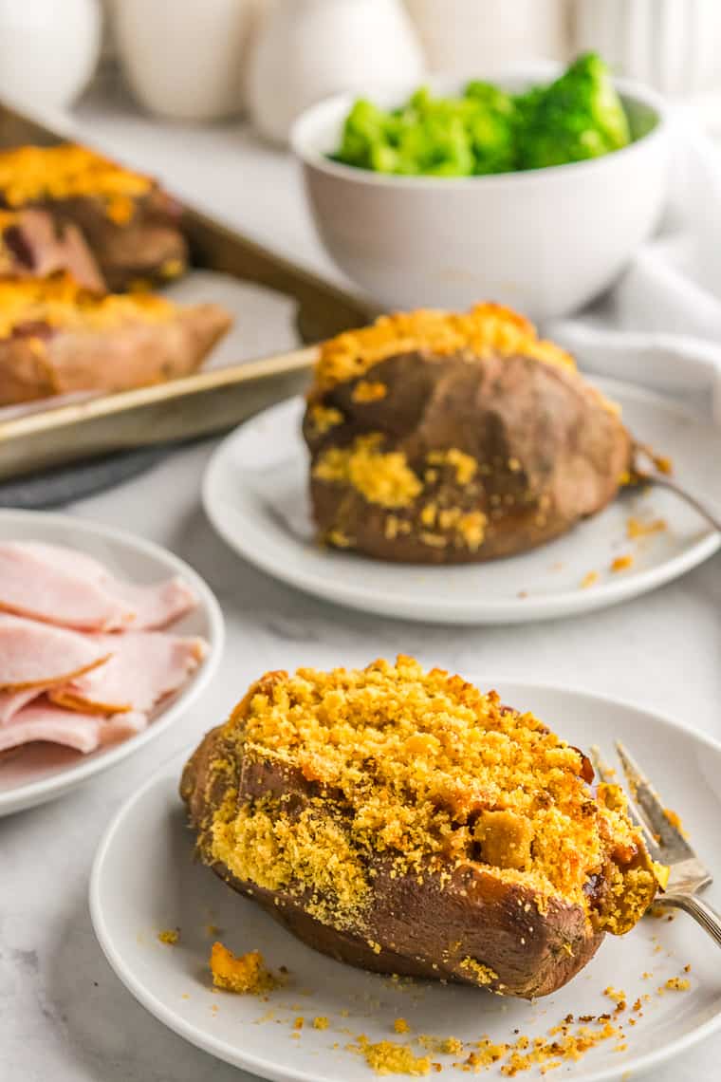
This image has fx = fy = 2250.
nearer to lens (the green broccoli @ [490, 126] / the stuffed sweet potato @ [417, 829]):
the stuffed sweet potato
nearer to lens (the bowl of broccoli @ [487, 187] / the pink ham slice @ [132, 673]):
the pink ham slice
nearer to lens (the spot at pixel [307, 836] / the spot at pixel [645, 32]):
the spot at pixel [307, 836]
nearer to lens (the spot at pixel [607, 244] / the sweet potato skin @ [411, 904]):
the sweet potato skin @ [411, 904]
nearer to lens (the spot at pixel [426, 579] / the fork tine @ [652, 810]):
the fork tine @ [652, 810]
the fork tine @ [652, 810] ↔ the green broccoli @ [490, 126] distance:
0.416 m
